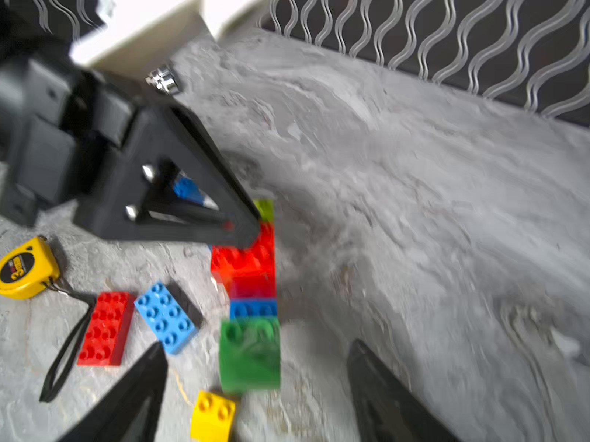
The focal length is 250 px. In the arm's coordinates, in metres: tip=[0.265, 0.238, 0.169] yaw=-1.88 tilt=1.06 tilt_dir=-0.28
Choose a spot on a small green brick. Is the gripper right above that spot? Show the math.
Small green brick: pixel (249, 347)
Where the gripper would land: (264, 367)
Error right in the image ≈ -0.008 m
Error up in the image ≈ 0.008 m
Image right, in the arm's axes = (cos(yaw), sin(yaw)) = (cos(-1.88), sin(-1.88)) = (-0.304, -0.953)
Image up, in the arm's axes = (-sin(yaw), cos(yaw)) = (0.953, -0.304)
Move = error right × image right + error up × image up = -0.008 × (-0.304, -0.953) + 0.008 × (0.953, -0.304) = (0.010, 0.005) m
New position = tip + move = (0.265, 0.238) + (0.010, 0.005) = (0.275, 0.243) m
Length of the move = √(0.010² + 0.005²) = 0.011 m
Lined up (within 0.02 m)? 0.011 < 0.02, so yes
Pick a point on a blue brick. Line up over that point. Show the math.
Blue brick: pixel (163, 314)
Where the gripper would land: (264, 367)
Error right in the image ≈ -0.103 m
Error up in the image ≈ 0.051 m
Image right, in the arm's axes = (cos(yaw), sin(yaw)) = (cos(-1.88), sin(-1.88)) = (-0.304, -0.953)
Image up, in the arm's axes = (-sin(yaw), cos(yaw)) = (0.953, -0.304)
Move = error right × image right + error up × image up = -0.103 × (-0.304, -0.953) + 0.051 × (0.953, -0.304) = (0.080, 0.083) m
New position = tip + move = (0.265, 0.238) + (0.080, 0.083) = (0.345, 0.321) m
Length of the move = √(0.080² + 0.083²) = 0.115 m
Lined up before the move (within 0.02 m)? 0.115 ≥ 0.02, so no
